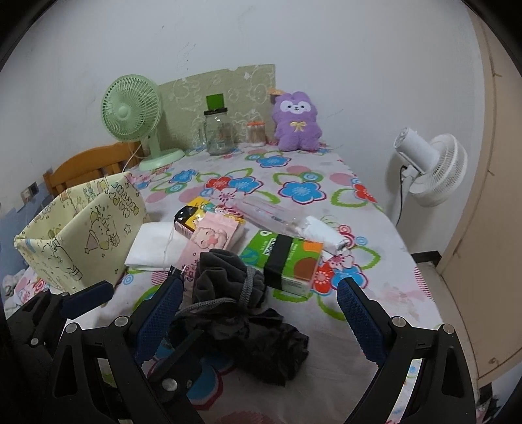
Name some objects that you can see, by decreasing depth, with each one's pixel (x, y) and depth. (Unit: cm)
glass jar: [217, 127], 52.2 cm
purple plush toy: [294, 115], 50.8 cm
green fan: [131, 109], 40.5 cm
clear plastic bag: [278, 219], 23.0 cm
pink packet: [214, 230], 20.5 cm
green box: [303, 258], 17.9 cm
black plastic bag: [271, 350], 11.1 cm

